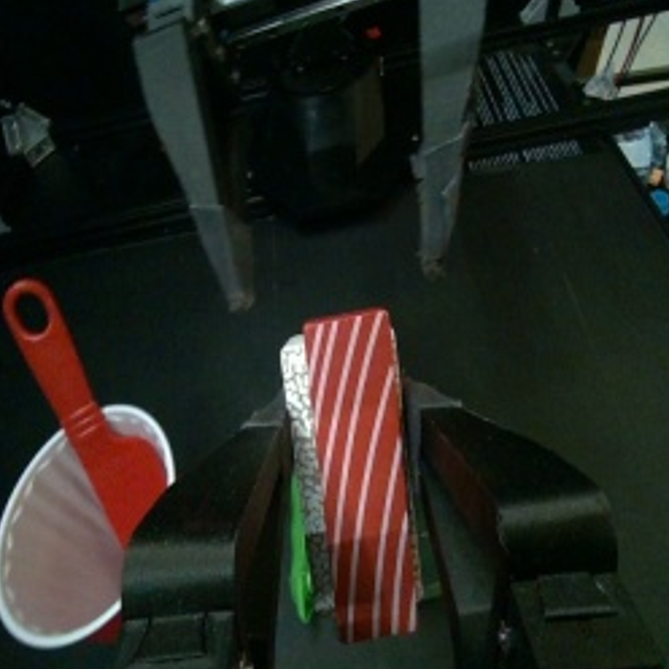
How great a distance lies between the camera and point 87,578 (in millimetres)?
270

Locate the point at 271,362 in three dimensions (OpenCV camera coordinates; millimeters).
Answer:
(-61, 20, 408)

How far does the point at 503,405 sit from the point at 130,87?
0.61 metres

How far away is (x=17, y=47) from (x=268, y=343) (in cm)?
50.1

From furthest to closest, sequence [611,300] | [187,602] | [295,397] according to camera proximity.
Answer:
[611,300]
[295,397]
[187,602]

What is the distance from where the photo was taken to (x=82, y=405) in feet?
0.83

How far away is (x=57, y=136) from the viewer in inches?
25.02

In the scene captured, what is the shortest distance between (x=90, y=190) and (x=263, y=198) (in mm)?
255

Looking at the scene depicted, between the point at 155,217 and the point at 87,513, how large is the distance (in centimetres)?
31.7

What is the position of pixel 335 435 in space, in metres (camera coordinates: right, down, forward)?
(0.000, 0.021, 0.117)

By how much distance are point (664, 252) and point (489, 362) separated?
205 millimetres

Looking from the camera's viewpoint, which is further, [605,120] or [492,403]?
[605,120]

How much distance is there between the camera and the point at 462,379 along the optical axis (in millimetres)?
374

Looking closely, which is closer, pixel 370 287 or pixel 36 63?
pixel 370 287

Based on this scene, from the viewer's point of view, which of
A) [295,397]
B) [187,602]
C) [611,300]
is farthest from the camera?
[611,300]

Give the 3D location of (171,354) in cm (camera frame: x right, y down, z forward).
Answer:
(-16.5, 1.5, 42.9)

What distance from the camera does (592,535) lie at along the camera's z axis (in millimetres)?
72

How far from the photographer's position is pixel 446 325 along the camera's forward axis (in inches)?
15.83

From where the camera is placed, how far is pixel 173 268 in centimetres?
48.4

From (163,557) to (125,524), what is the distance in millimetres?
232

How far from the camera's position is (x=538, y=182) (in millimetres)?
474

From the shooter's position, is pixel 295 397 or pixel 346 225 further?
pixel 346 225

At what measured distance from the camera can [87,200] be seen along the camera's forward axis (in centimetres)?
56.2
